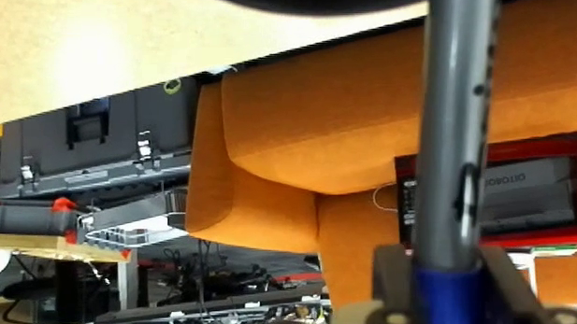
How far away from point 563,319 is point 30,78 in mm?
398

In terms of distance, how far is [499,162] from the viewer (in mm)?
1792

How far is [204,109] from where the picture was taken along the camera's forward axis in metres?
2.032

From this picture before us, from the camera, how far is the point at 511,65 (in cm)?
158.1

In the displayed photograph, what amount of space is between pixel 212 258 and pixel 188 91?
234.7 cm

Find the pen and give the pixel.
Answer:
(456,85)

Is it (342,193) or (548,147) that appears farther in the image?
(342,193)

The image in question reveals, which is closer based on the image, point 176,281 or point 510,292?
point 510,292

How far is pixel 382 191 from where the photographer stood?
2249 mm

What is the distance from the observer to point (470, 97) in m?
0.144

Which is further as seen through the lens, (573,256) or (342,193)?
(342,193)

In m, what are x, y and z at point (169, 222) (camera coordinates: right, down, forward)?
(-0.379, 0.197, 2.212)

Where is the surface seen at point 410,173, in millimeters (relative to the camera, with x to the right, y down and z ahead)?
(333, 32, 1863)

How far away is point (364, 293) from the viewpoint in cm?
227.7

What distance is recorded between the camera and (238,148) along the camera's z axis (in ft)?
6.216

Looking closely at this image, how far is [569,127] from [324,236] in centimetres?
94.8

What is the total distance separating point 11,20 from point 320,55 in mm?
1486

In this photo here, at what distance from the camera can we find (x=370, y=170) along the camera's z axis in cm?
200.4
